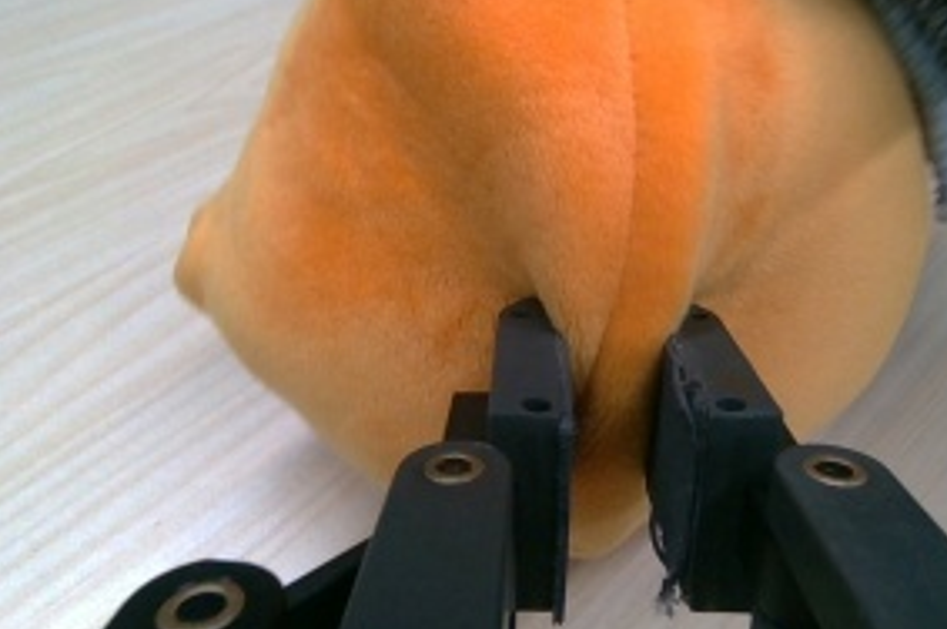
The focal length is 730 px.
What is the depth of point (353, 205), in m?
0.125
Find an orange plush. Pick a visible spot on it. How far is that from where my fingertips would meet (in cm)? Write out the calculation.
Where the fingertips would meet: at (604, 369), depth ~ 11.4 cm
Orange plush: at (587, 122), depth ~ 9.3 cm
Forward = object depth - fingertip depth = 9.3 - 11.4 = -2.1 cm
Right of the fingertips ~ -0.4 cm
Down from the fingertips ~ -3.3 cm
Total distance = sqrt(forward**2 + right**2 + down**2) = sqrt((-2.1)**2 + (-0.4)**2 + (-3.3)**2) = 3.9 cm
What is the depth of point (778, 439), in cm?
7.7
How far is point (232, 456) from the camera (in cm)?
18.0
